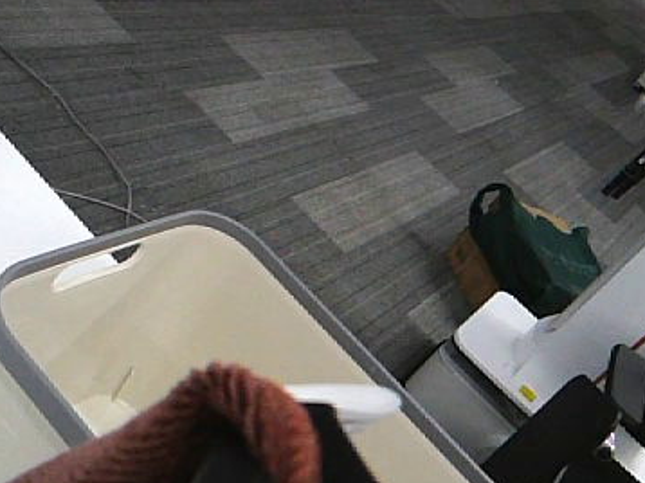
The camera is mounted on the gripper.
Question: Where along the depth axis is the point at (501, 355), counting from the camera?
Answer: 220 centimeters.

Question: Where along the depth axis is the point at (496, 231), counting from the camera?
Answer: 275 centimeters.

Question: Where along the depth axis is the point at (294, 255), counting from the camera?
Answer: 251 centimeters.

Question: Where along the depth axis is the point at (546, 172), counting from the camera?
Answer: 409 centimeters.

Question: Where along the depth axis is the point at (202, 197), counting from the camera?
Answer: 246 centimeters.

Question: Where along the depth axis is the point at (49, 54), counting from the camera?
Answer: 256 centimeters.

